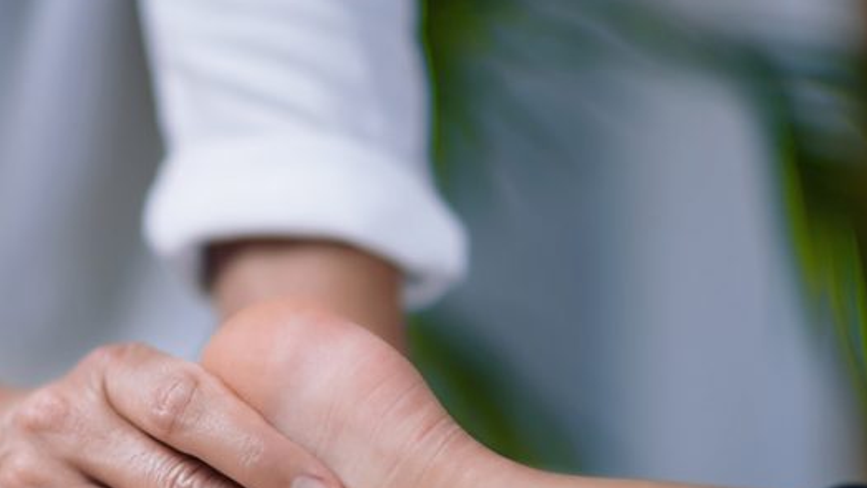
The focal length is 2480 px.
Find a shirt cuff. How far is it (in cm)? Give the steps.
Pixel: (304, 204)
Edge pixels: (154, 185), (463, 231)
Size in pixels = sqrt((463 - 154)^2 + (231 - 185)^2) = 312 px
Actual size: about 10.5 cm
Depth = focal length * actual size / size in pixels = 2480 * 10.5 / 312 = 83.5 cm
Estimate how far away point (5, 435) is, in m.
0.755
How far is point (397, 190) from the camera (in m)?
0.842
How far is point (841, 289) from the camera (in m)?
1.040
